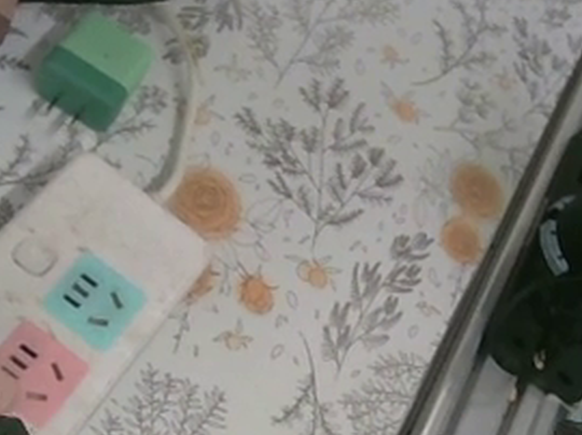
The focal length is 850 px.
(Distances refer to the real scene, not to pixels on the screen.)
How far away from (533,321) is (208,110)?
0.721ft

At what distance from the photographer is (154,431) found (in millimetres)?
375

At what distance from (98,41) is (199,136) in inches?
2.79

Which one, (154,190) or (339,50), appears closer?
(154,190)

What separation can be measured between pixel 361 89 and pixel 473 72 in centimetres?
9.5

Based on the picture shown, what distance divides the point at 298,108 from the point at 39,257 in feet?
0.641

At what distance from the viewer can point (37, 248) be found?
0.359 metres

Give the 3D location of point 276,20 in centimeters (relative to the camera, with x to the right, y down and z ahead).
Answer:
(-0.8, -11.6, 52.2)

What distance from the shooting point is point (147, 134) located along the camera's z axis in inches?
17.61

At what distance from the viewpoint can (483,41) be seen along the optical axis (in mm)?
596

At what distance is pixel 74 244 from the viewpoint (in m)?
0.368

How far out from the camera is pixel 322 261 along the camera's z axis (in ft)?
1.497

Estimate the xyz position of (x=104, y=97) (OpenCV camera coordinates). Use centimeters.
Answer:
(-9.1, -5.7, 41.9)

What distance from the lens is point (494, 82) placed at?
1.909 feet

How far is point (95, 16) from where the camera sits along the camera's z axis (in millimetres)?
435

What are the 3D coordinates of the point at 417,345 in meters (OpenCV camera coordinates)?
(0.069, 0.070, 0.458)

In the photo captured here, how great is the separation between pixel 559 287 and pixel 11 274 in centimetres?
31.4

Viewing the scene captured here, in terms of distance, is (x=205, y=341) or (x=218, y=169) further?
(x=218, y=169)

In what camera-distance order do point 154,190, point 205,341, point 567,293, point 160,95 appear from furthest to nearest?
point 567,293 > point 160,95 > point 154,190 > point 205,341

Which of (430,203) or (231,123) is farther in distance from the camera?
(430,203)

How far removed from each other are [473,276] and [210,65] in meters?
0.194

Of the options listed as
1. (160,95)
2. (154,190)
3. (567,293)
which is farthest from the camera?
(567,293)

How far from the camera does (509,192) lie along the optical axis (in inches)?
21.32
